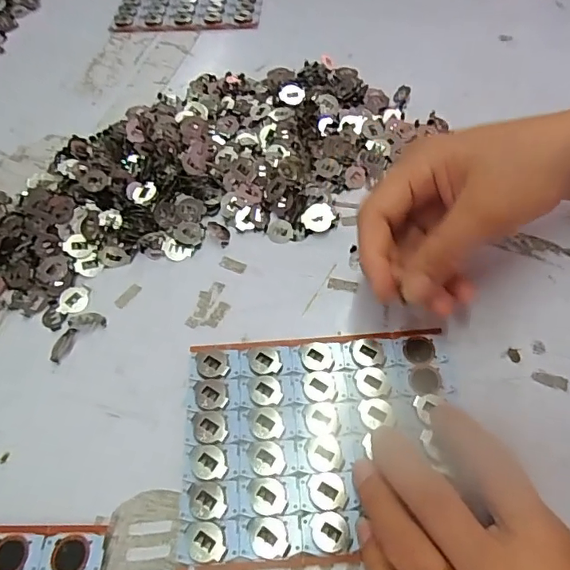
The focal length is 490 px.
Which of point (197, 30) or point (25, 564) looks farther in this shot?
point (197, 30)

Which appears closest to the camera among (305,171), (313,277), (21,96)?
(313,277)

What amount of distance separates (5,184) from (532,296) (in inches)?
15.54

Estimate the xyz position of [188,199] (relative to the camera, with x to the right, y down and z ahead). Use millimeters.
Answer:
(-68, -61, 352)

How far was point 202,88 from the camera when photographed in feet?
1.386

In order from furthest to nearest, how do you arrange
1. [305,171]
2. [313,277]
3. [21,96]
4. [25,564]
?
1. [21,96]
2. [305,171]
3. [313,277]
4. [25,564]

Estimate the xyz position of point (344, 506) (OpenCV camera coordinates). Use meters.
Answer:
(0.030, 0.109, 0.244)

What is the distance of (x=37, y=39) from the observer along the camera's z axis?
506 millimetres

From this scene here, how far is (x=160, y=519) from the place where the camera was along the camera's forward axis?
256 mm

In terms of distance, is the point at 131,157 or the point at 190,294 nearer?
the point at 190,294

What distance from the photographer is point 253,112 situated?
391 mm

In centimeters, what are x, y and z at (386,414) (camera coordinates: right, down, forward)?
(5.5, 7.0, 26.6)

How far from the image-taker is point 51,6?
533 mm

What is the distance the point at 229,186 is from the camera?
35.4 cm

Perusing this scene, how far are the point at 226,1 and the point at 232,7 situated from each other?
1.3 cm

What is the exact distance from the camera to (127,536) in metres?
0.252

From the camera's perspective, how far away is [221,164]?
1.184 ft

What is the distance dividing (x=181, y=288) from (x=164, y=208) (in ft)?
0.208

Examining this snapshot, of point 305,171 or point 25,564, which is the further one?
point 305,171

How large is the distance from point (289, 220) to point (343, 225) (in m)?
0.038

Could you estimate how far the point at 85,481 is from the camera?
0.269 metres

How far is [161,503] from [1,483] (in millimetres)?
87

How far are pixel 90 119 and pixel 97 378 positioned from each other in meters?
0.244
